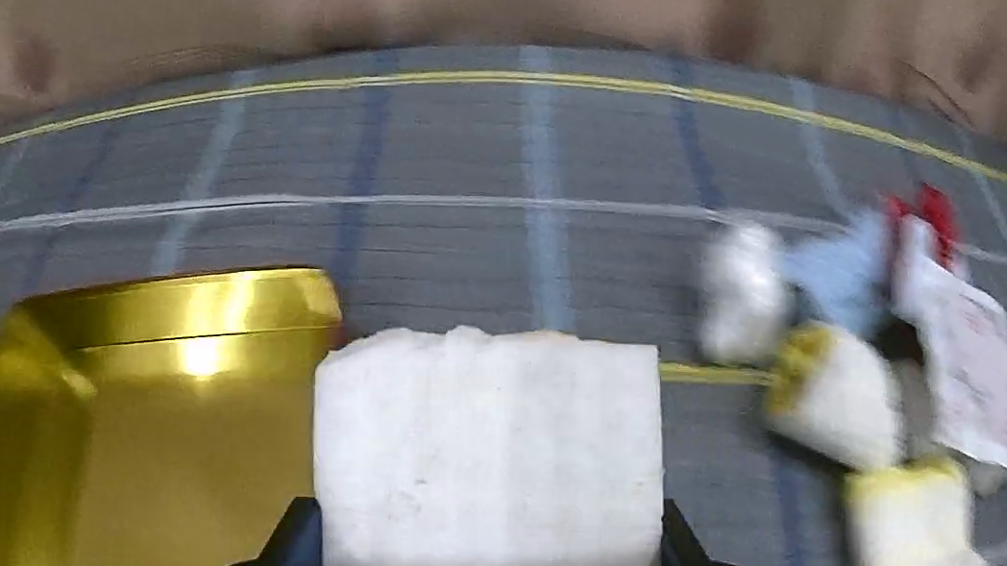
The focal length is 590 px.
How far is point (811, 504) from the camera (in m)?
0.227
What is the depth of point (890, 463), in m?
0.208
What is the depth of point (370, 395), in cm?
11.3
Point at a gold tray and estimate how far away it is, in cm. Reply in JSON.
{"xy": [136, 449], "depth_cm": 23.3}
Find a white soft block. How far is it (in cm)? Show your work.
Pixel: (489, 475)
Endpoints: (320, 506), (661, 514)
Apparent size = sqrt((661 - 320)**2 + (514 - 506)**2) = 341 px
Physical size ~ 6.4 cm
Depth = focal length * physical size / apparent size = 590 * 6.4 / 341 = 11.1 cm
